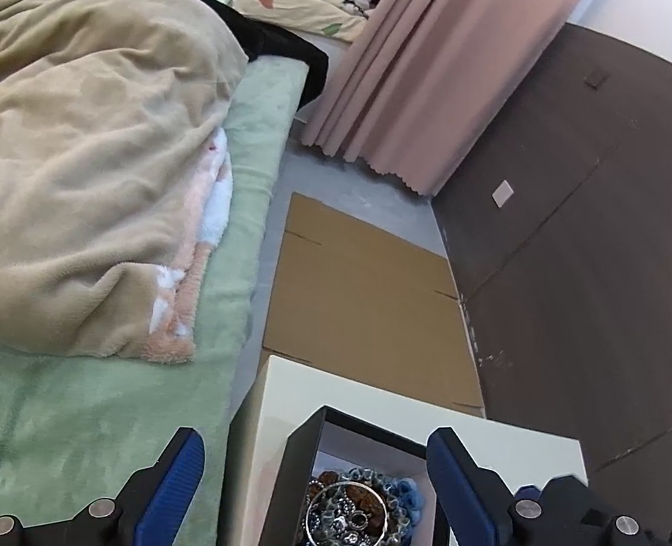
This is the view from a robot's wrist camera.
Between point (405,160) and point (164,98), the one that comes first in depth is point (164,98).
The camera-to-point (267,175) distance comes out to forty-nine centimetres.
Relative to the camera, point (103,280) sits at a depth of twenty-one centimetres.
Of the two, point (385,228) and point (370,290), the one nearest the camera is point (370,290).
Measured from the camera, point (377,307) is one hundred eight centimetres away.
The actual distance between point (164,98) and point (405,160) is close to one hundred thirty-seven centimetres.
